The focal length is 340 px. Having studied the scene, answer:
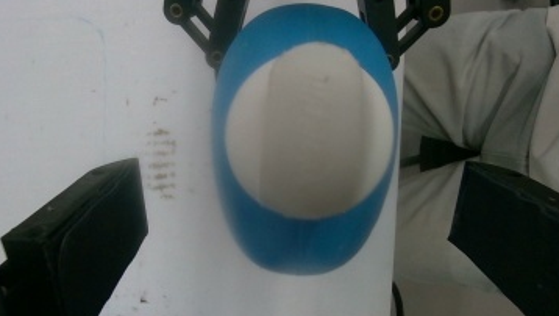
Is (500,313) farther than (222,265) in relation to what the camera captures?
Yes

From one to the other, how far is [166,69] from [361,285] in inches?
11.52

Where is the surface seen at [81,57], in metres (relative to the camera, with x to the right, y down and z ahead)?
(-0.206, -0.105, 0.344)

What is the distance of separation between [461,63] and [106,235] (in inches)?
18.14

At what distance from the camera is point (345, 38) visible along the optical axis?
0.273ft

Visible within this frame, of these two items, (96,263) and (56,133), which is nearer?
(96,263)

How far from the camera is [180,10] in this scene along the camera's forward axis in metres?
0.13

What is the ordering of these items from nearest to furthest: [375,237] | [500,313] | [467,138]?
1. [375,237]
2. [467,138]
3. [500,313]

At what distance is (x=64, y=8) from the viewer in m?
0.34

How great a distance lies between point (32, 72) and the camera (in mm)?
347

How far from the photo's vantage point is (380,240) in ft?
1.11

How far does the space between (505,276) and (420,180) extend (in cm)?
45.6

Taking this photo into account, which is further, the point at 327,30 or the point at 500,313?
the point at 500,313

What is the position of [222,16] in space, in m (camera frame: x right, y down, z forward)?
(-0.022, -0.054, 0.130)

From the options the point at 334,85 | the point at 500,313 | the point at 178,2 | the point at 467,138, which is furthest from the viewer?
the point at 500,313

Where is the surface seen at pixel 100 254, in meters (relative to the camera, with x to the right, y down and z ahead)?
(-0.039, 0.021, 0.072)

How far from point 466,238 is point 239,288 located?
29.2cm

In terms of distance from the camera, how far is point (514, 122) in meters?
0.43

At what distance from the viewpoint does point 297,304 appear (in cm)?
34.4

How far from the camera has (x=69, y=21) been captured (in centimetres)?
34.3

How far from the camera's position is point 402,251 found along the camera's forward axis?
0.46 m

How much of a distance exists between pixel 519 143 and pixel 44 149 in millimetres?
549

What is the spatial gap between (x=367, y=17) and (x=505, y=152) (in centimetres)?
40.8
